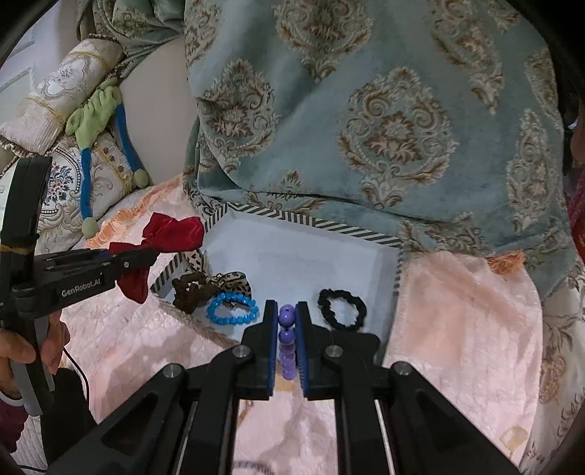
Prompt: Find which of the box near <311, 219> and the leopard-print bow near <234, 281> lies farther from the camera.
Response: box

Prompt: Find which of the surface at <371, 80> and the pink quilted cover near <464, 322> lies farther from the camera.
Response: surface at <371, 80>

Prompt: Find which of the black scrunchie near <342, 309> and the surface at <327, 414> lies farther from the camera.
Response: black scrunchie near <342, 309>

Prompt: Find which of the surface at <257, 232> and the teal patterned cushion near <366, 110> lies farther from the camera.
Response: surface at <257, 232>

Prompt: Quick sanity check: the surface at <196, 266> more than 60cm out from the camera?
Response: No

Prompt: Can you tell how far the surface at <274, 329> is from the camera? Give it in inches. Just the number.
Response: 3.9

